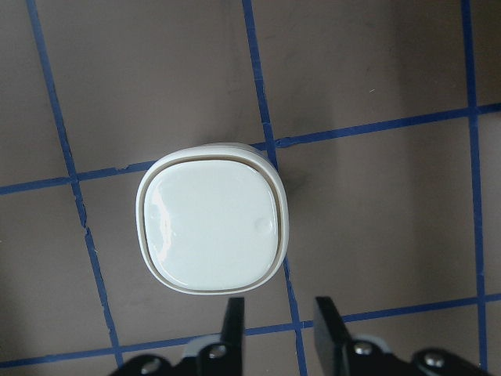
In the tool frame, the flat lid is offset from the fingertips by 0.046m to the left, 0.007m up and 0.150m forward.
